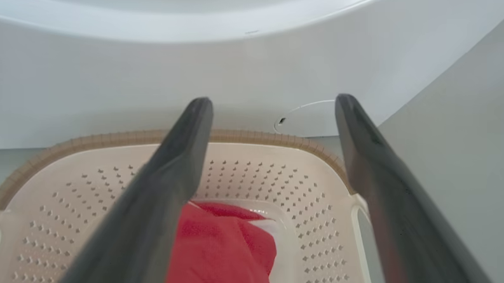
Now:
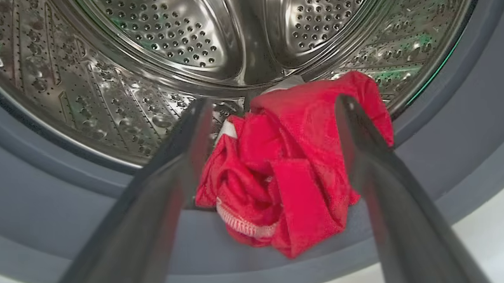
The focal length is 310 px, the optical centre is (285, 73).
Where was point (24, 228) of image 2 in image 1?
out of view
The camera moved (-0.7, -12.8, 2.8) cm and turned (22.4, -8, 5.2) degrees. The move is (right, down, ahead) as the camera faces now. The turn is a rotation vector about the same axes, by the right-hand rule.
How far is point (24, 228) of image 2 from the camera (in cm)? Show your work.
Same point in image 1: out of view, so can't triangulate
Depth by eye ~ 14.3 cm
